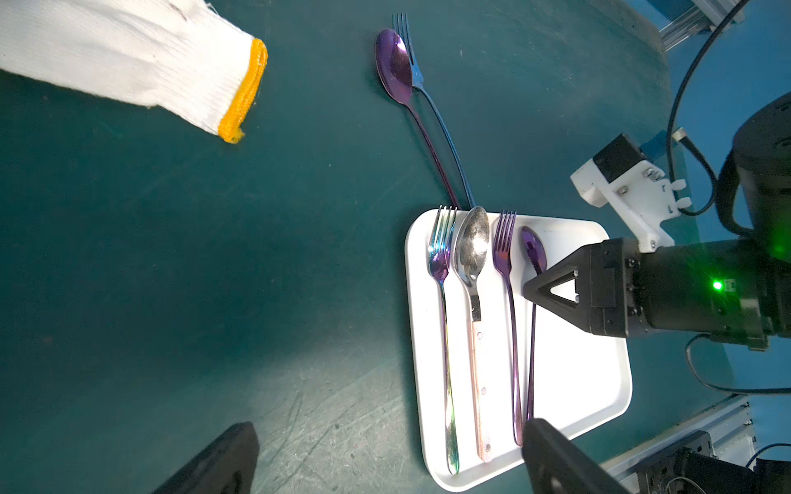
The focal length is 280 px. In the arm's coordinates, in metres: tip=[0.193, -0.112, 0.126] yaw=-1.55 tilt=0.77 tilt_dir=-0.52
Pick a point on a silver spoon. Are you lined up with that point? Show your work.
Silver spoon: at (471, 252)
Where the gripper would land, going straight down: (320, 359)
Gap right in the image ≈ 0.125 m
Gap up in the image ≈ 0.077 m
Image right, in the arm's axes = (cos(yaw), sin(yaw)) = (cos(-1.55), sin(-1.55)) = (0.021, -1.000)
Image up, in the arm's axes = (-sin(yaw), cos(yaw)) = (1.000, 0.021)
Move = gap right × image right + gap up × image up = 0.125 × (0.021, -1.000) + 0.077 × (1.000, 0.021) = (0.080, -0.123) m
New position = tip + move = (0.193, -0.112) + (0.080, -0.123) = (0.273, -0.235) m
Length of the move = √(0.080² + (-0.123)²) = 0.147 m
Lined up (within 0.02 m)? 0.147 ≥ 0.02, so no
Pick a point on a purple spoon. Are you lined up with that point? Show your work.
Purple spoon: at (533, 250)
Where the gripper would land, going straight down: (320, 359)
Gap right in the image ≈ 0.219 m
Gap up in the image ≈ 0.088 m
Image right, in the arm's axes = (cos(yaw), sin(yaw)) = (cos(-1.55), sin(-1.55)) = (0.021, -1.000)
Image up, in the arm's axes = (-sin(yaw), cos(yaw)) = (1.000, 0.021)
Move = gap right × image right + gap up × image up = 0.219 × (0.021, -1.000) + 0.088 × (1.000, 0.021) = (0.093, -0.217) m
New position = tip + move = (0.193, -0.112) + (0.093, -0.217) = (0.286, -0.329) m
Length of the move = √(0.093² + (-0.217)²) = 0.236 m
Lined up (within 0.02 m)? 0.236 ≥ 0.02, so no
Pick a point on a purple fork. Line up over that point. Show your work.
Purple fork: at (505, 257)
Where the gripper would land, going straight down: (320, 359)
Gap right in the image ≈ 0.180 m
Gap up in the image ≈ 0.079 m
Image right, in the arm's axes = (cos(yaw), sin(yaw)) = (cos(-1.55), sin(-1.55)) = (0.021, -1.000)
Image up, in the arm's axes = (-sin(yaw), cos(yaw)) = (1.000, 0.021)
Move = gap right × image right + gap up × image up = 0.180 × (0.021, -1.000) + 0.079 × (1.000, 0.021) = (0.083, -0.178) m
New position = tip + move = (0.193, -0.112) + (0.083, -0.178) = (0.276, -0.290) m
Length of the move = √(0.083² + (-0.178)²) = 0.196 m
Lined up already (within 0.02 m)? 0.196 ≥ 0.02, so no
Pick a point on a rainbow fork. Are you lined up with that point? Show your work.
Rainbow fork: at (440, 273)
Where the gripper would land, going straight down: (320, 359)
Gap right in the image ≈ 0.099 m
Gap up in the image ≈ 0.060 m
Image right, in the arm's axes = (cos(yaw), sin(yaw)) = (cos(-1.55), sin(-1.55)) = (0.021, -1.000)
Image up, in the arm's axes = (-sin(yaw), cos(yaw)) = (1.000, 0.021)
Move = gap right × image right + gap up × image up = 0.099 × (0.021, -1.000) + 0.060 × (1.000, 0.021) = (0.062, -0.098) m
New position = tip + move = (0.193, -0.112) + (0.062, -0.098) = (0.255, -0.210) m
Length of the move = √(0.062² + (-0.098)²) = 0.116 m
Lined up (within 0.02 m)? 0.116 ≥ 0.02, so no
